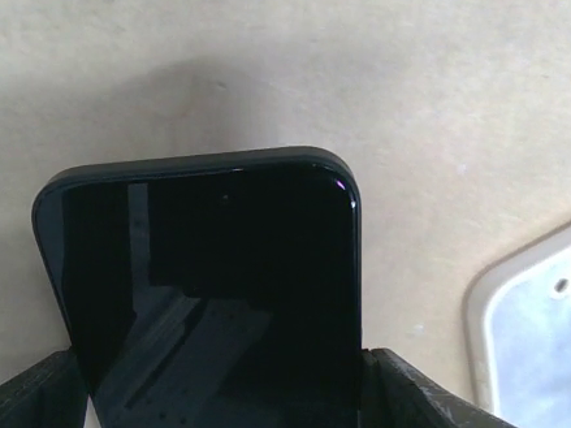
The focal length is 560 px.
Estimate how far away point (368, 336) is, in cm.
18.9
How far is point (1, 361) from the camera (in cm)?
14.2
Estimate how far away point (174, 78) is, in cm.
12.8
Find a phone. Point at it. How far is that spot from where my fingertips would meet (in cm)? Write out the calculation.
Where the fingertips would meet: at (226, 361), depth ≈ 14.8 cm
Phone: at (199, 247), depth ≈ 12.2 cm
Ahead = object depth − fingertip depth = 12.2 − 14.8 = -2.6 cm
Right of the fingertips ≈ -0.4 cm
Down from the fingertips ≈ -2.9 cm
Distance = √(ahead² + right² + down²) = √((-2.6)² + (-0.4)² + (-2.9)²) = 3.9 cm
